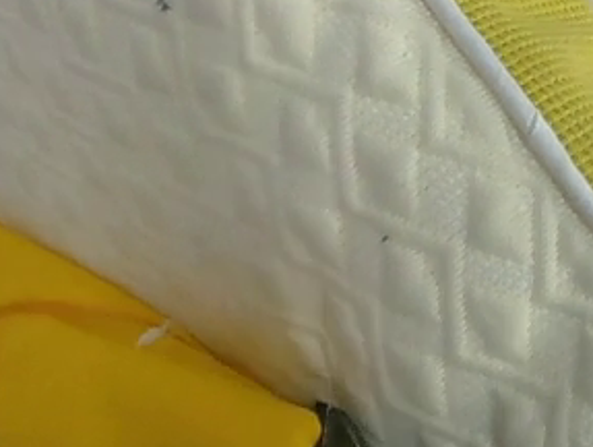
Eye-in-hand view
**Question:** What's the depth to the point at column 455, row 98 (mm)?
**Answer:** 118

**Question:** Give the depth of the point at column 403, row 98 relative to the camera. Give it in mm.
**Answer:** 120

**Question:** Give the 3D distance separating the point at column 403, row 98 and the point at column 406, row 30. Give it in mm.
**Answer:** 9

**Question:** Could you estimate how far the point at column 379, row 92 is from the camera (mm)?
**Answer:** 120

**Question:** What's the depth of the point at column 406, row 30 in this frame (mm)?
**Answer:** 119

